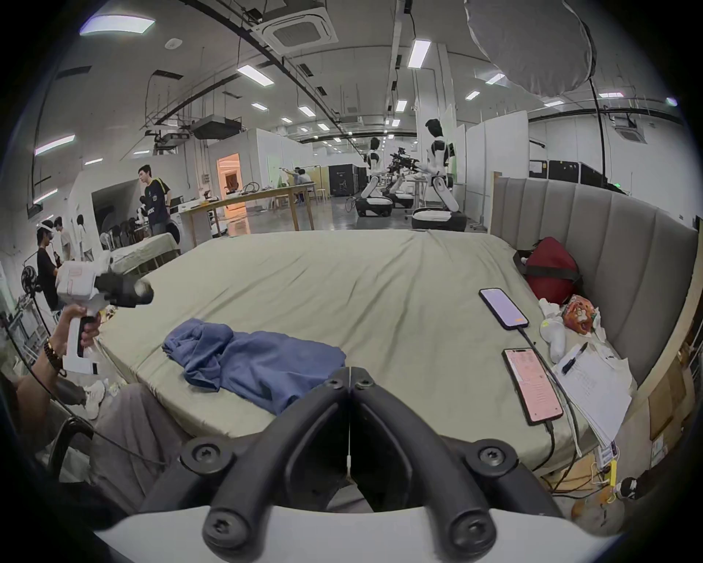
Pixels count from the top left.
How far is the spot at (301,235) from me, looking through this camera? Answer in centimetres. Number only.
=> 116.3
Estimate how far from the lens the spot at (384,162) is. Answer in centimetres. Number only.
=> 372.3
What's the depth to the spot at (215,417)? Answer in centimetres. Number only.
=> 23.0
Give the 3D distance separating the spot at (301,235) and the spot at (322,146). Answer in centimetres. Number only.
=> 798.5
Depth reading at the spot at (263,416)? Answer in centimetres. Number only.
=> 24.4
